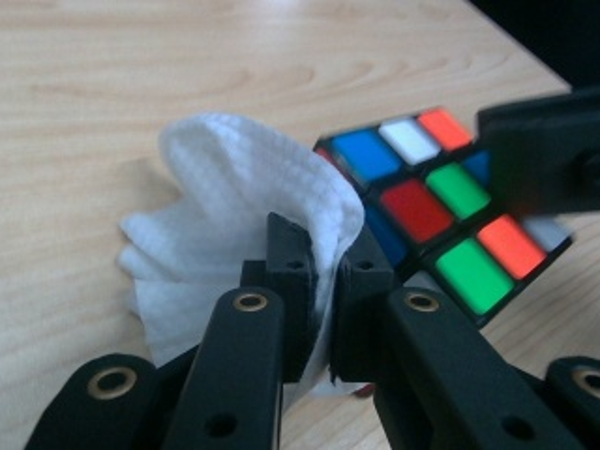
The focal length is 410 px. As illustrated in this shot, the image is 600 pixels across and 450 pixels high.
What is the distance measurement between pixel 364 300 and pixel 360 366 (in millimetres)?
14

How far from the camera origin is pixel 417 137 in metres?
0.115

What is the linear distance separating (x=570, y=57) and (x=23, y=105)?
1.195 metres

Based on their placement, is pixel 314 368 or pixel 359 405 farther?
pixel 359 405

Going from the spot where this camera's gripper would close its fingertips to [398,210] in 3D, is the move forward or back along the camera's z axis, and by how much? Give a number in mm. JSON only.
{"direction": "back", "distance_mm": 27}

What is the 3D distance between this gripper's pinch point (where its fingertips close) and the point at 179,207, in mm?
43

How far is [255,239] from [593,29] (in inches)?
46.99

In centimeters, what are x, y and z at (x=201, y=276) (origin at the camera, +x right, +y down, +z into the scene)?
(-2.6, 1.4, 10.6)

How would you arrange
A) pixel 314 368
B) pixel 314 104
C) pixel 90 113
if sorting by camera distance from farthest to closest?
pixel 314 104 → pixel 90 113 → pixel 314 368

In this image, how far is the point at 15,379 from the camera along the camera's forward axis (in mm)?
94

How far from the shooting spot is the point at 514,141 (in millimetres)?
99

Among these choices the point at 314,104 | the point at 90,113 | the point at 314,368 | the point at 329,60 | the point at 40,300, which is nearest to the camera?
the point at 314,368

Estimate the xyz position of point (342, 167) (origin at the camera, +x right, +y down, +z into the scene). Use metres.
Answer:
(0.009, -0.012, 0.088)

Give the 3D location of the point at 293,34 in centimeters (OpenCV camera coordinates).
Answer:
(-0.4, -11.6, 24.7)

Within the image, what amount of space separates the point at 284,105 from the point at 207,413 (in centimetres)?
17.3

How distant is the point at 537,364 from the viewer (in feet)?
0.533

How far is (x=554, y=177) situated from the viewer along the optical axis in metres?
0.098

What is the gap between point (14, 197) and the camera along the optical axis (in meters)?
0.120

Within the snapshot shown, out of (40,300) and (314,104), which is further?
(314,104)

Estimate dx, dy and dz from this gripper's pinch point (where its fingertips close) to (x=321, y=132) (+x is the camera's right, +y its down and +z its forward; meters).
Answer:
(0.008, -0.053, 0.085)

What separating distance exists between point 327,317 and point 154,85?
0.141m

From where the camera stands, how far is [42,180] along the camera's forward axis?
0.127 m

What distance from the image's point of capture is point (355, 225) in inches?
3.30

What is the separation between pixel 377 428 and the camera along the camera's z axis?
12.2 cm

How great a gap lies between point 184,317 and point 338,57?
203mm

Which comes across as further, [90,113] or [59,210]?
[90,113]

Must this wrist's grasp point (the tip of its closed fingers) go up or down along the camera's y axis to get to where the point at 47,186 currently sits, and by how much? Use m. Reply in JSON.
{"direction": "up", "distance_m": 0.020}
